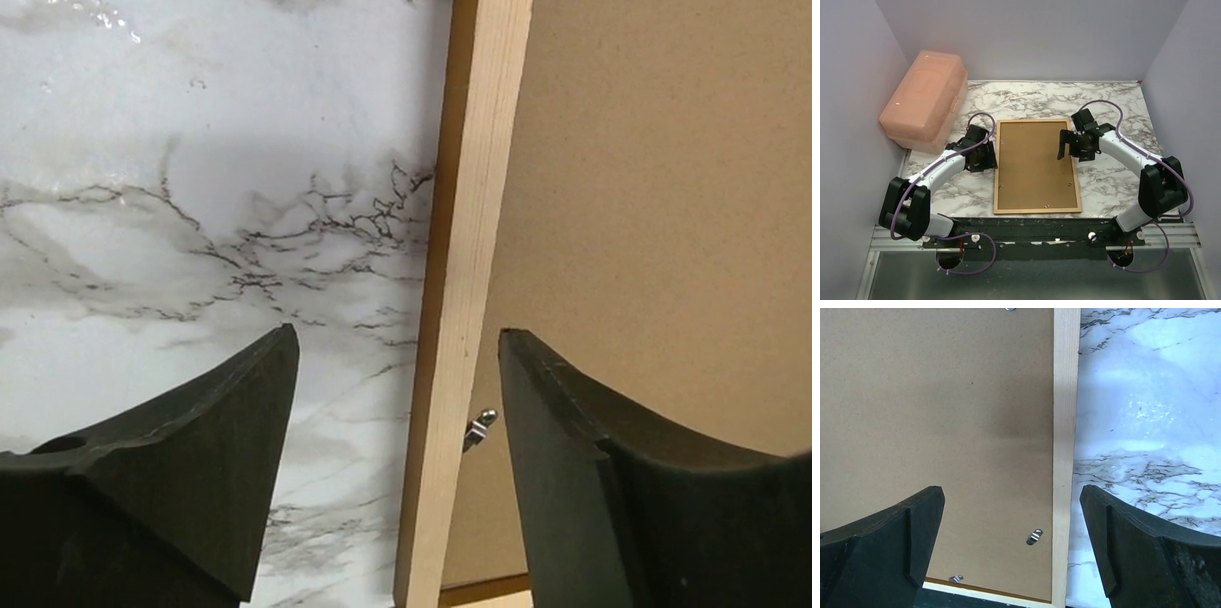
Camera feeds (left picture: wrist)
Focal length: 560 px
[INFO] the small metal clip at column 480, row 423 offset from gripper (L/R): 2.8 cm to the right
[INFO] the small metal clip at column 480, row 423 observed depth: 22.7 cm
